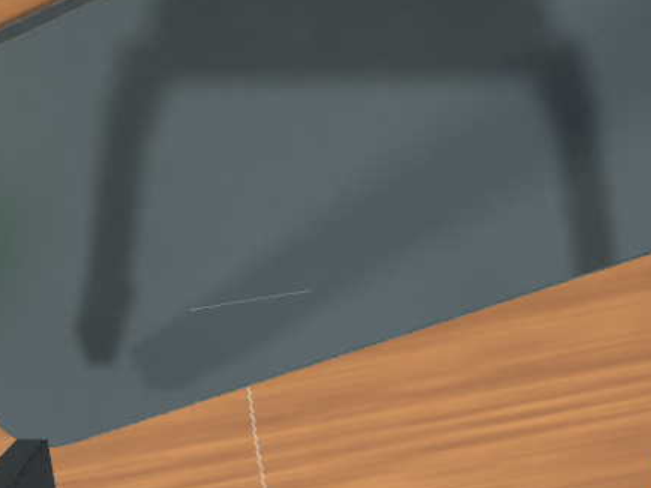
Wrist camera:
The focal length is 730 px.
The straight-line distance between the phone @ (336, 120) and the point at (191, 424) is 3 in.
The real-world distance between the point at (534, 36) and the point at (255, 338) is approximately 3 in.
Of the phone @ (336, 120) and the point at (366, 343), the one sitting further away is the point at (366, 343).
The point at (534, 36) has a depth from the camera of 4 in.
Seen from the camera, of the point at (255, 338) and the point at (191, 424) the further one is the point at (191, 424).
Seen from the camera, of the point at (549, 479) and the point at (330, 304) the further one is the point at (549, 479).
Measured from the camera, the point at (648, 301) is 5 in away.
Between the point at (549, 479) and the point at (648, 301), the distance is 2 in.
